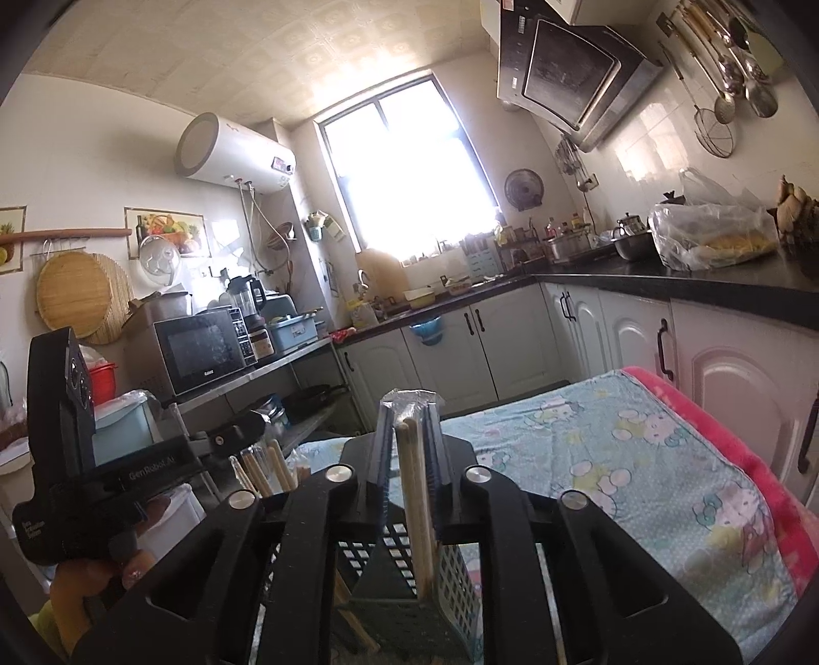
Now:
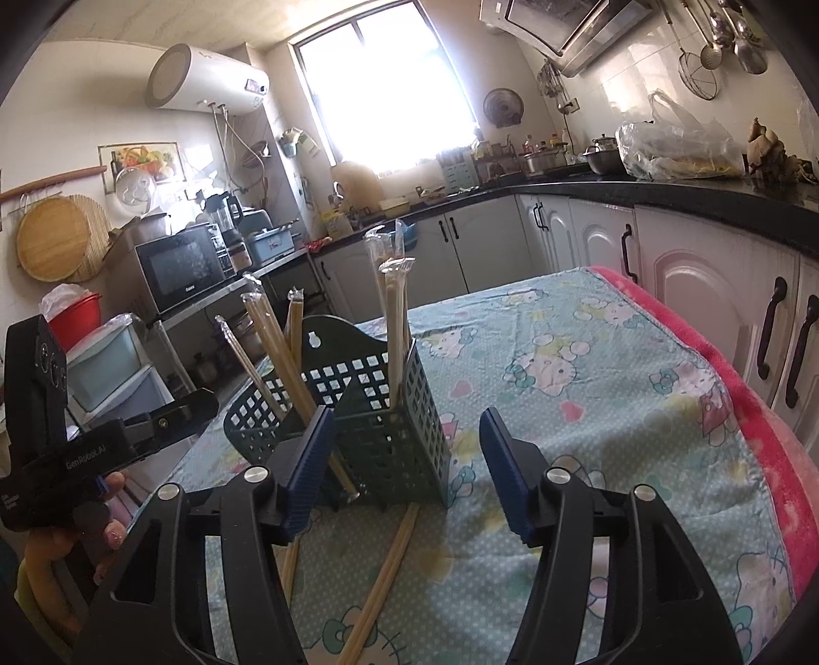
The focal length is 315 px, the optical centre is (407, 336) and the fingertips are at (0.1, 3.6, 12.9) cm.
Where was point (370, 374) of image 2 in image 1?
[396, 539]
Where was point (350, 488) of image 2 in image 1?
[371, 642]
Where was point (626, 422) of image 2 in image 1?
[667, 568]
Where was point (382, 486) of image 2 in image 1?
[405, 644]
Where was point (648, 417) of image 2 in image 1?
[689, 560]
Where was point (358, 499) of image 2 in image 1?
[378, 651]
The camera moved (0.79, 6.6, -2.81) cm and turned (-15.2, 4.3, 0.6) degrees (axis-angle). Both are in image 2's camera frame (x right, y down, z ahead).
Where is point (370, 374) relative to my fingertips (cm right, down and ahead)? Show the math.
Same point in image 1: (396, 539)
Lens distortion: too large to triangulate
Depth by eye ~ 27.1 cm
Right of the camera = (x - centre x) * depth / focal length = (370 - 407) * 27.1 / 315 = -3.2 cm
Down from the camera = (y - centre y) * depth / focal length = (374 - 336) * 27.1 / 315 = 3.3 cm
Offset = (right, down, depth) - fingertips = (-3.2, 3.3, 27.1) - (0.1, 3.6, 12.9) = (-3.3, -0.3, 14.2) cm
Between the fingers? no
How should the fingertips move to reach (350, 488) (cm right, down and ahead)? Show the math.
Same point in image 1: (371, 642)
Lens distortion: too large to triangulate
Depth by eye ~ 24.4 cm
Right of the camera ~ -4.8 cm
Down from the camera ~ 13.0 cm
Offset = (right, down, depth) - fingertips = (-4.8, 13.0, 24.4) - (0.1, 3.6, 12.9) = (-4.9, 9.4, 11.5) cm
Between the fingers? no
